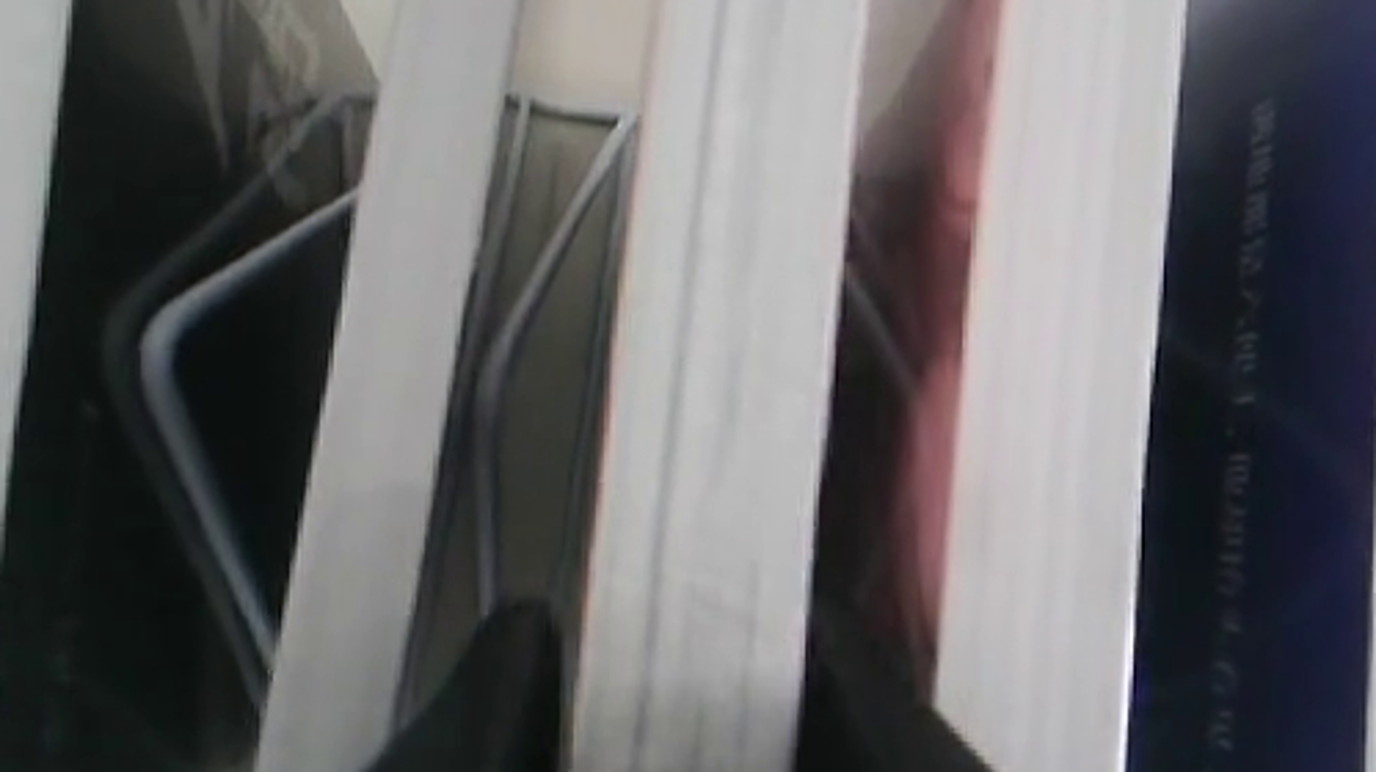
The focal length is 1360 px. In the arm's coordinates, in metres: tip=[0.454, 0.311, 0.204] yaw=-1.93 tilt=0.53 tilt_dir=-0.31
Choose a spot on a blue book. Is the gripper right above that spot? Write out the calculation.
Blue book: pixel (1247, 718)
Where the gripper would land: (676, 696)
Error right in the image ≈ 0.057 m
Error up in the image ≈ -0.002 m
Image right, in the arm's axes = (cos(yaw), sin(yaw)) = (cos(-1.93), sin(-1.93)) = (-0.352, -0.936)
Image up, in the arm's axes = (-sin(yaw), cos(yaw)) = (0.936, -0.352)
Move = error right × image right + error up × image up = 0.057 × (-0.352, -0.936) + (-0.002) × (0.936, -0.352) = (-0.022, -0.053) m
Target = tip + move = (0.454, 0.311) + (-0.022, -0.053) = (0.432, 0.258) m
Length of the move = √((-0.022)² + (-0.053)²) = 0.057 m
Lined up (within 0.02 m)? 0.057 ≥ 0.02, so no
